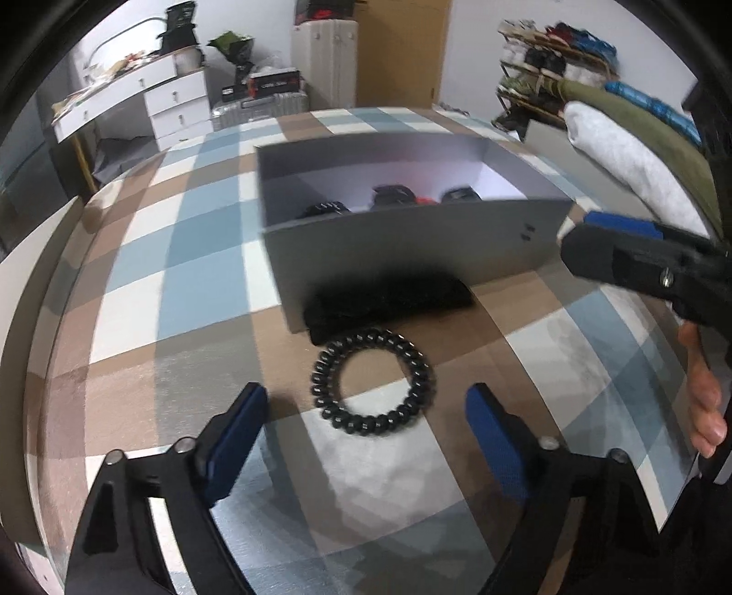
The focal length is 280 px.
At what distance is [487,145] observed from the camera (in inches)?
7.28

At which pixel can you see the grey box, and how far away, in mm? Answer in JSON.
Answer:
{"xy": [411, 247], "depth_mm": 119}

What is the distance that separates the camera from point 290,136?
1.034 feet

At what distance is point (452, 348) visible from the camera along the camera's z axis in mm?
138

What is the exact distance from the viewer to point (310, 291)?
11.9 centimetres

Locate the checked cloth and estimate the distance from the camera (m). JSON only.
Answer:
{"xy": [192, 284], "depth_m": 0.156}

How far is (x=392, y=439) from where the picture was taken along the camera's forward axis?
0.111 metres

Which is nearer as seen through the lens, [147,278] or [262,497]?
[262,497]

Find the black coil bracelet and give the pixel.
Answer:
(372, 382)

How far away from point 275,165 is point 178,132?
1543 millimetres

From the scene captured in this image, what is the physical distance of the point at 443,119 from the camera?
41.6 centimetres

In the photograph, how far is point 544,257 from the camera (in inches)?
6.62

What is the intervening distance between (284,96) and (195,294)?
1.287m

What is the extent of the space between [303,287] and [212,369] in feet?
0.210

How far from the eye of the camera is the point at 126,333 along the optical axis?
0.428ft

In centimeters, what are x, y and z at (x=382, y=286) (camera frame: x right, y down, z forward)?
(0.8, -1.2, 13.4)

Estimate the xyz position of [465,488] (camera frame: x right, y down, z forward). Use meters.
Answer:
(0.042, 0.074, 0.097)

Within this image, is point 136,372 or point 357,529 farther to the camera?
point 136,372

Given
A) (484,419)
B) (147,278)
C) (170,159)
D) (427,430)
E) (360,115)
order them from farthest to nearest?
(360,115) > (170,159) > (147,278) > (427,430) > (484,419)

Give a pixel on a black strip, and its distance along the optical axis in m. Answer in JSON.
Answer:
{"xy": [388, 300], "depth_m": 0.128}

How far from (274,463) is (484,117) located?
7.093ft
